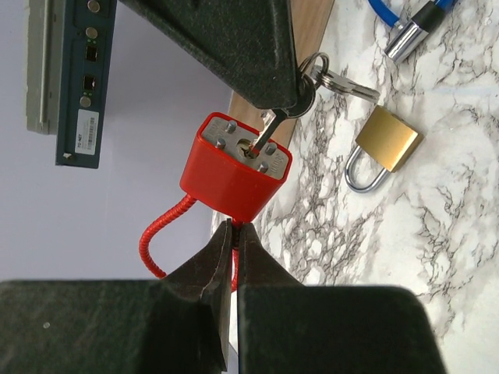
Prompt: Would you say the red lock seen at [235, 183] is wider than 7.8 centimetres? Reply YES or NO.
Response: NO

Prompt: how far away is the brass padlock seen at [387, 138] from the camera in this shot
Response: Roughly 34.1 centimetres.

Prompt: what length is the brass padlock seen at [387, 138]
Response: Roughly 10.2 centimetres at its longest.

